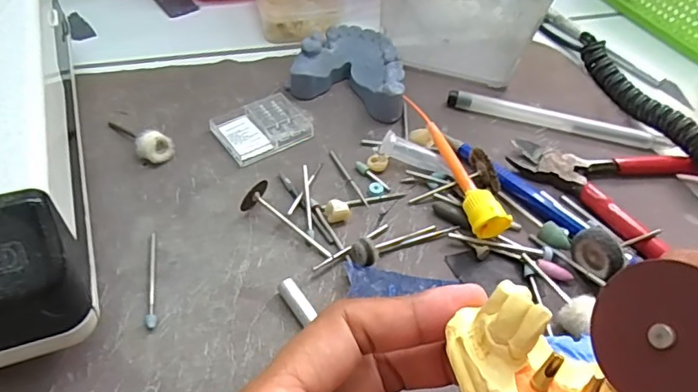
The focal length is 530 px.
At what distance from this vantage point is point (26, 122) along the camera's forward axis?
0.18 metres

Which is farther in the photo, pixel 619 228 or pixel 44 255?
pixel 619 228

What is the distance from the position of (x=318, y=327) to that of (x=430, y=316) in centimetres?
3.3

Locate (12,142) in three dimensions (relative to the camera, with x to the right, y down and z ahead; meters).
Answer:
(-0.108, -0.017, 0.169)

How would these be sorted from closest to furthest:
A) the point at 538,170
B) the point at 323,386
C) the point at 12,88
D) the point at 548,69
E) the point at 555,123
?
1. the point at 323,386
2. the point at 12,88
3. the point at 538,170
4. the point at 555,123
5. the point at 548,69

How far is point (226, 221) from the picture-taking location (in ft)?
0.79

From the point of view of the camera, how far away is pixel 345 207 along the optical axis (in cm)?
24.3

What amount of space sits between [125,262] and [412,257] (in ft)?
0.40

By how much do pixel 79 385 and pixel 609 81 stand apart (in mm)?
323

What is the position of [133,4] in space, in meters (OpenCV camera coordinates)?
(-0.145, -0.129, 0.356)

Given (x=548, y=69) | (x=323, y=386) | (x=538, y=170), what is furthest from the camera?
(x=548, y=69)

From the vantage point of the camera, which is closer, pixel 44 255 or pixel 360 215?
pixel 44 255

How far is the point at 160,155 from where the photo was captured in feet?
0.84

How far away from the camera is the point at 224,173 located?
26.1cm

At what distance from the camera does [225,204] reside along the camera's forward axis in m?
0.25

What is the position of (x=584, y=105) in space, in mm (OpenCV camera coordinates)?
(143, -55, 322)

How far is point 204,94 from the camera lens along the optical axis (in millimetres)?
298

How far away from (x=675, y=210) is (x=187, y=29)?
30.4cm

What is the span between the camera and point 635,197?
0.27m

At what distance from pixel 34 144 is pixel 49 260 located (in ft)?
0.13

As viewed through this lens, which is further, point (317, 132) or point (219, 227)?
point (317, 132)

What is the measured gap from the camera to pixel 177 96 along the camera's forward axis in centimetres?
29.5

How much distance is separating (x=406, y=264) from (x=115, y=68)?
0.20 metres
